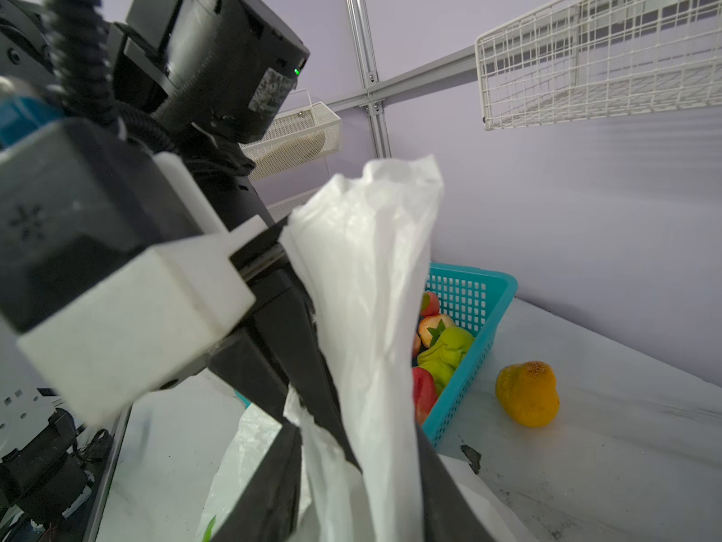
Looking through the camera, the spot at (675, 416) is about 35.0 centimeters away.
The spot at (32, 32) lies at roughly 12.5 centimeters from the camera.
Between the spot at (89, 452) and the spot at (573, 507), the nearer to the camera turns out to be the spot at (573, 507).
The z-distance from the camera to the spot at (564, 377) is 41.8 centimeters.
